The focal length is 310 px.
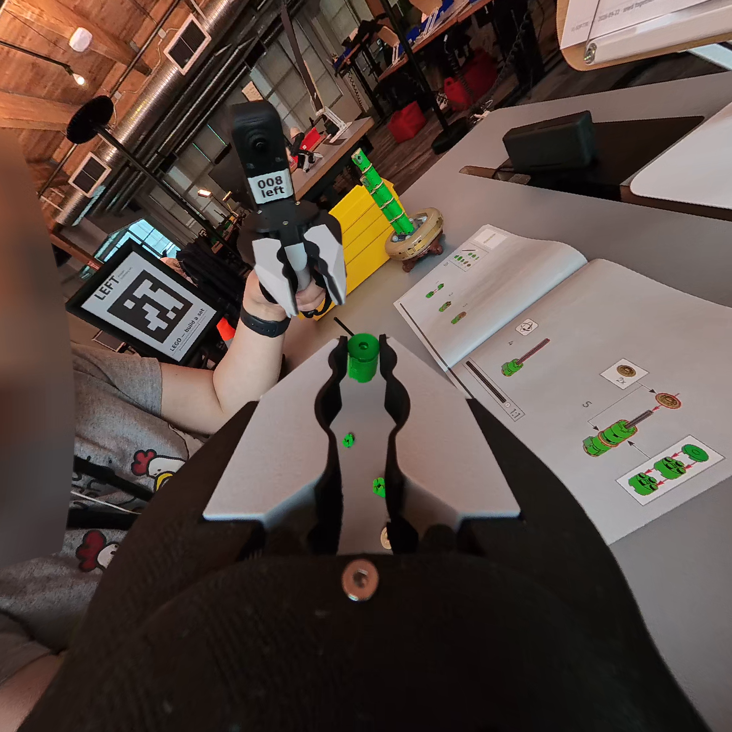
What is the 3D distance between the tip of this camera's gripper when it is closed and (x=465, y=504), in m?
0.10

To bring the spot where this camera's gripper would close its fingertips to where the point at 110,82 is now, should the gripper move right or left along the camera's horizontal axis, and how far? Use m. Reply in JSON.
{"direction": "left", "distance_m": 3.963}

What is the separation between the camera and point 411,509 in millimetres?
71

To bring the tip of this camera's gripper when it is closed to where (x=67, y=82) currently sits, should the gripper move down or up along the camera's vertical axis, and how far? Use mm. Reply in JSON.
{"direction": "up", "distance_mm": 3989}

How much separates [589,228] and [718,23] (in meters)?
0.17

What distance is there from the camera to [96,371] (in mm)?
394

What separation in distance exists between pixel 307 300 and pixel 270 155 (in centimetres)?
13.5

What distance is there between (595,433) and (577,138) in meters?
0.36

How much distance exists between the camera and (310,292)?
0.34 meters

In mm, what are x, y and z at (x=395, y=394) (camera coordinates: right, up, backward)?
(10, -9, -101)

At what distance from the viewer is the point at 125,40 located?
4.61 m

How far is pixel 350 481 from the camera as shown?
337 mm

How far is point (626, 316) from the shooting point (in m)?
0.25

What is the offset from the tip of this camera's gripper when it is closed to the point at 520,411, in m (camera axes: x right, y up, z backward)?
(0.133, -0.052, -0.107)

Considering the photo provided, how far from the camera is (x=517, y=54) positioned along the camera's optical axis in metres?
2.40

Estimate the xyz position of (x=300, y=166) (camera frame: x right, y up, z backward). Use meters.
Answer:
(-0.457, 1.386, -2.133)

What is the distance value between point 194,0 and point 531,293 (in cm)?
714.1

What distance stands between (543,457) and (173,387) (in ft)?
1.51

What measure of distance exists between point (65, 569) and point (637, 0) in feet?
2.06

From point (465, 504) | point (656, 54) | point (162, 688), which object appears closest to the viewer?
point (162, 688)

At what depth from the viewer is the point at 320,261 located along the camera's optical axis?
25.8 cm

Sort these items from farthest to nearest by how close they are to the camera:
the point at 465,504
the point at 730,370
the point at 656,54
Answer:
the point at 656,54 → the point at 730,370 → the point at 465,504

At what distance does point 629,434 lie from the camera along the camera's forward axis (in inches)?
8.04

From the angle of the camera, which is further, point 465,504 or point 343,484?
point 343,484

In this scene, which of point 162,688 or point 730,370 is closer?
point 162,688

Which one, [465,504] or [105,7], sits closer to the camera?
[465,504]

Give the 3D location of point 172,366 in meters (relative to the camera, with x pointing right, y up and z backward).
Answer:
(-0.293, 0.000, -0.464)
